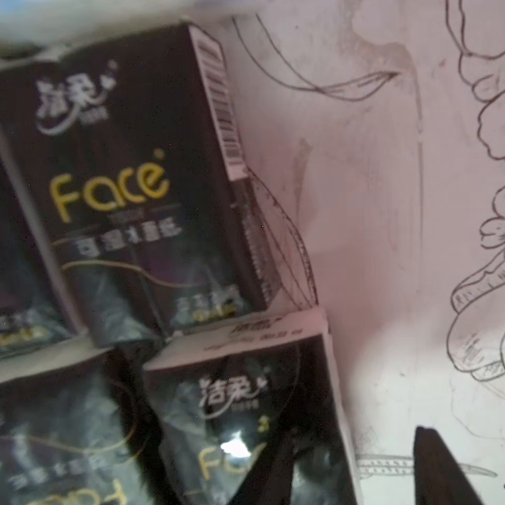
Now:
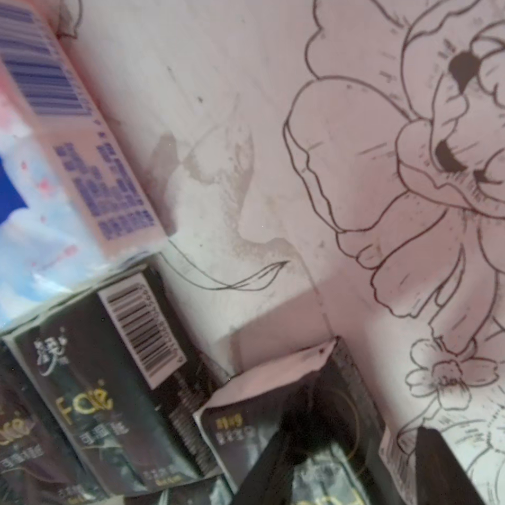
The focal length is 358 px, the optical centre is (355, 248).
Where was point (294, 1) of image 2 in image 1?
out of view
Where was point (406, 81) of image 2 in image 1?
out of view
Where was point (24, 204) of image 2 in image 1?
out of view
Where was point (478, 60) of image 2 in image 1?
out of view
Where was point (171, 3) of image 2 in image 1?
out of view
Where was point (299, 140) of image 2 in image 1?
out of view
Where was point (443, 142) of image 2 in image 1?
out of view
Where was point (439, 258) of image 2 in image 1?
out of view
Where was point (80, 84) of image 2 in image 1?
out of view
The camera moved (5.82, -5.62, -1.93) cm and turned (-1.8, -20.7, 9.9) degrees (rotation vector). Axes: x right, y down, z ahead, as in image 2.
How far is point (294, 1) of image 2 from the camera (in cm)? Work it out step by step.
In image 1: out of view, so can't triangulate
Estimated depth ≈ 8.7 cm
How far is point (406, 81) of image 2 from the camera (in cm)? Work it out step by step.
In image 1: out of view, so can't triangulate
Estimated depth ≈ 8.7 cm
